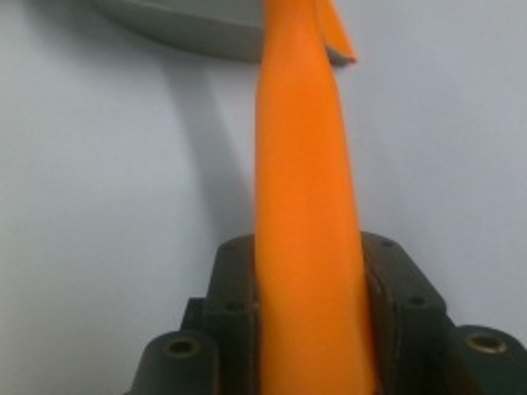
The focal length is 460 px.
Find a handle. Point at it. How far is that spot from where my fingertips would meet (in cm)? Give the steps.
Where the fingertips would meet: at (299, 272), depth ~ 11.2 cm
Handle: at (309, 255), depth ~ 8.8 cm
Ahead = object depth - fingertip depth = 8.8 - 11.2 = -2.4 cm
Right of the fingertips ~ 0.0 cm
Down from the fingertips ~ -0.5 cm
Straight-line distance = sqrt(ahead**2 + right**2 + down**2) = sqrt((-2.4)**2 + 0.0**2 + (-0.5)**2) = 2.5 cm
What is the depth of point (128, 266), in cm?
16.2
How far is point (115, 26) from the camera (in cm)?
22.4
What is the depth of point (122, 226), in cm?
17.0
